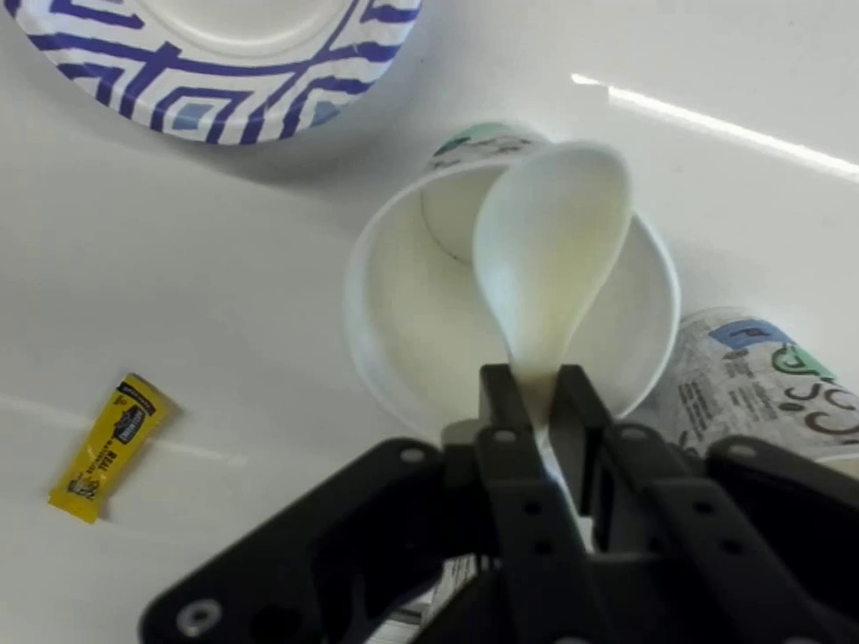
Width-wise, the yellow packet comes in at 2.4 cm.
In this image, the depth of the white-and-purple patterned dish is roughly 23.4 cm.
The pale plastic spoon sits 15.1 cm from the camera.
